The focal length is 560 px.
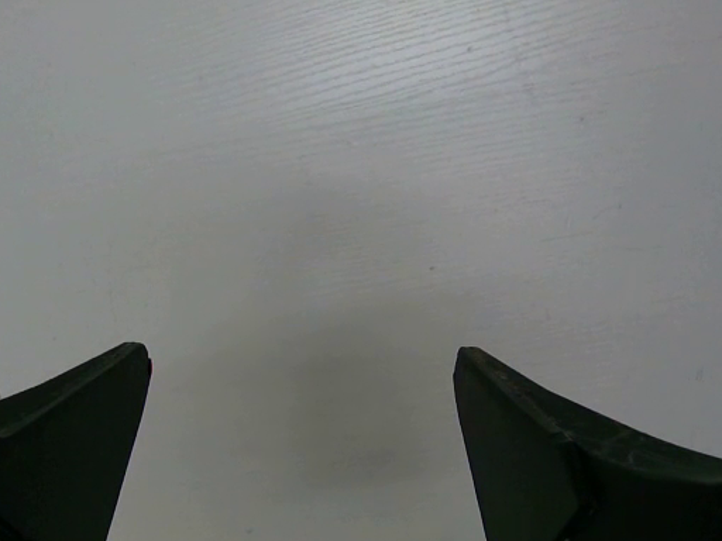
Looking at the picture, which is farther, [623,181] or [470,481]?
[470,481]

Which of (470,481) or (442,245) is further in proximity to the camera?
(470,481)

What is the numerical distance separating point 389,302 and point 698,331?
0.18m

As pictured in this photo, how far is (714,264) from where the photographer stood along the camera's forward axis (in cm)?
33.2

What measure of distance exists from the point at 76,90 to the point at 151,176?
6.8cm

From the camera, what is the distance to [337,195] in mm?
330

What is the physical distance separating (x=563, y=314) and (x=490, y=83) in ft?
0.46

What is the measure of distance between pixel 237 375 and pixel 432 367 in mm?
124

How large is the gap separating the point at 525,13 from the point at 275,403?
270 millimetres

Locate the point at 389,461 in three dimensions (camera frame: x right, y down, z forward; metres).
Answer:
(0.019, 0.124, 0.357)

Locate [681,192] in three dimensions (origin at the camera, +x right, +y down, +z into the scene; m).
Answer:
(0.180, -0.044, 0.326)

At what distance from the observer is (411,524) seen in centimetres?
36.4

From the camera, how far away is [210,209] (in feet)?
1.09

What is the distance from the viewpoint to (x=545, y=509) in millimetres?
90

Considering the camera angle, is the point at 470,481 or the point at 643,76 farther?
the point at 470,481

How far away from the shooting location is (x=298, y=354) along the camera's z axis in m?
0.35

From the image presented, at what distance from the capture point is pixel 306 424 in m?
0.35

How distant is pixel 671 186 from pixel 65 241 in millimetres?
364

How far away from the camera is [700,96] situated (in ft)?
1.04

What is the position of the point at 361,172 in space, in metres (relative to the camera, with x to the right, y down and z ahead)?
(0.000, -0.057, 0.328)

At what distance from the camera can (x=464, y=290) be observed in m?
0.34
